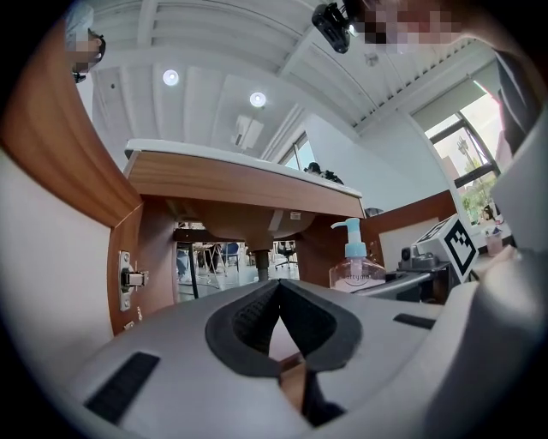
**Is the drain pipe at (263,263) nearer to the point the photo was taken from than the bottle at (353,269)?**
no

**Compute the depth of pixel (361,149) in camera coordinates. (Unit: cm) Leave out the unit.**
209.0

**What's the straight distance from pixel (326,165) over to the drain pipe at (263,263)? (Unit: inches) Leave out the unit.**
123.8

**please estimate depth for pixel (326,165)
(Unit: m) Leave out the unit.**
2.879

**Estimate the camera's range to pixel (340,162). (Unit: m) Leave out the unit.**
2.551

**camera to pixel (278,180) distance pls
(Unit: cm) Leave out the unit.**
23.2

